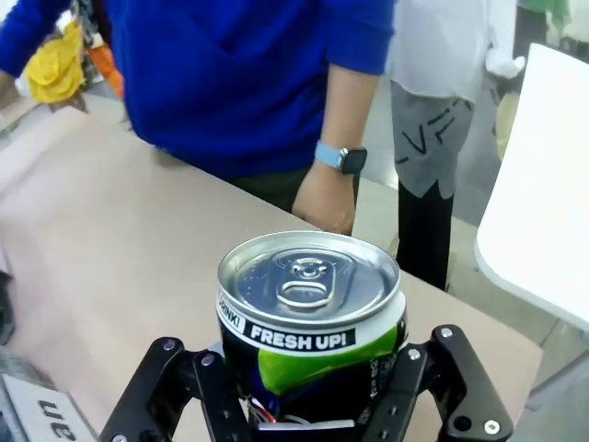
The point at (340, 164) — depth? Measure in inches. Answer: 15.3 in
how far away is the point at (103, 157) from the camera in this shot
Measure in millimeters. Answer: 517 mm
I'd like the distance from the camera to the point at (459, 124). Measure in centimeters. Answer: 69.4 cm
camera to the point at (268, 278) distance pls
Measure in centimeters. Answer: 10.7 cm
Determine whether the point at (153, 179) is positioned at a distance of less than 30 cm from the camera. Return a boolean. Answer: False
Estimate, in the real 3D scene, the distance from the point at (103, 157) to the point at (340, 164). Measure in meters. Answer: 0.417 m
